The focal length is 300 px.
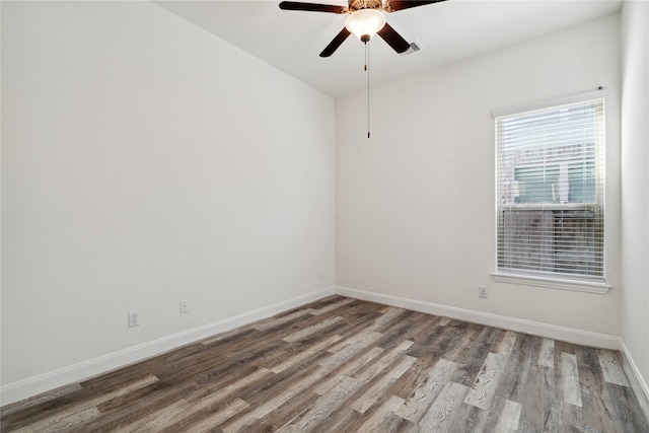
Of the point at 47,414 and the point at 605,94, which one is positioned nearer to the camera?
the point at 47,414

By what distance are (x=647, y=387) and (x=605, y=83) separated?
2432 mm

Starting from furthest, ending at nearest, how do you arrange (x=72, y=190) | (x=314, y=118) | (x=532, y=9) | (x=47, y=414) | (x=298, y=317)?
1. (x=314, y=118)
2. (x=298, y=317)
3. (x=532, y=9)
4. (x=72, y=190)
5. (x=47, y=414)

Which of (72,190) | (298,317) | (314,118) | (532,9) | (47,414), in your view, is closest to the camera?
(47,414)

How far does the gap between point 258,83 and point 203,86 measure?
0.72 metres

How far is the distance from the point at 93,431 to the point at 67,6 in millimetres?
2766

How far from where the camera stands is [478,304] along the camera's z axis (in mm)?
3371

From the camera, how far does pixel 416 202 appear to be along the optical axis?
12.6 feet

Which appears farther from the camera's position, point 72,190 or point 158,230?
point 158,230

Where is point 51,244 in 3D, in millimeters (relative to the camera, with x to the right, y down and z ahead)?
(-1879, 195, 2096)

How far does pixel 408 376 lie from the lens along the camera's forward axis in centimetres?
226

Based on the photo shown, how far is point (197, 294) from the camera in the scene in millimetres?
2926

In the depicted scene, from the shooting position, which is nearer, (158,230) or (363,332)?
(158,230)

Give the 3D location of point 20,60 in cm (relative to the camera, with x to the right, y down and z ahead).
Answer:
(-196, -101, 197)

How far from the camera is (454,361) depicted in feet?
8.18

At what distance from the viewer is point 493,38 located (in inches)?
119

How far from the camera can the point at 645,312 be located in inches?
76.9

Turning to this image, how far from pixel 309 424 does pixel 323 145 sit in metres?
3.52

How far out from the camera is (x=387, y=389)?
2088 mm

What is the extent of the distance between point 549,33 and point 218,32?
3.20 meters

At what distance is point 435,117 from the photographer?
366 cm

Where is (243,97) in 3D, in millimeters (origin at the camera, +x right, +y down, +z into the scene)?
(-884, -1301, 3342)

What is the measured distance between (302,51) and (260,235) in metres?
2.09
